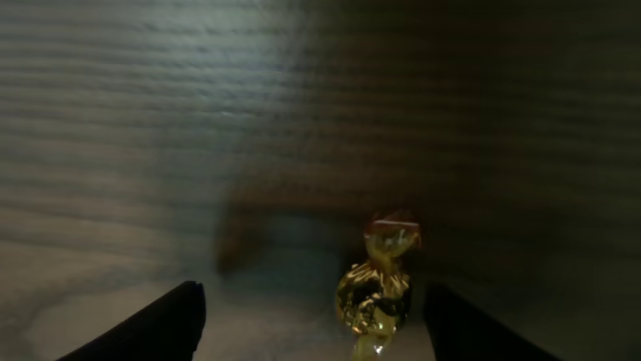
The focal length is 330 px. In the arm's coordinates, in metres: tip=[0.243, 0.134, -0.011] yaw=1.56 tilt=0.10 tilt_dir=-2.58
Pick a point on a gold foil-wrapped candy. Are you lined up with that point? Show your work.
Gold foil-wrapped candy: at (379, 286)
Spot straight below the gripper: (320, 278)
Gap right in the image ~ 0.017 m
Gap up in the image ~ 0.006 m, after correcting for the viewing angle (in raw pixels, the point is below the landing spot)
Image right, in the arm's axes = (cos(yaw), sin(yaw)) = (cos(1.56), sin(1.56)) = (0.011, 1.000)
Image up, in the arm's axes = (-sin(yaw), cos(yaw)) = (-1.000, 0.011)
Move = gap right * image right + gap up * image up = 0.017 * (0.011, 1.000) + 0.006 * (-1.000, 0.011) = (-0.006, 0.017) m
Goal = tip + move = (0.243, 0.134) + (-0.006, 0.017) = (0.237, 0.151) m
Distance to move = sqrt((-0.006)**2 + 0.017**2) = 0.018 m
Lined up (within 0.02 m)? 0.018 < 0.02, so yes
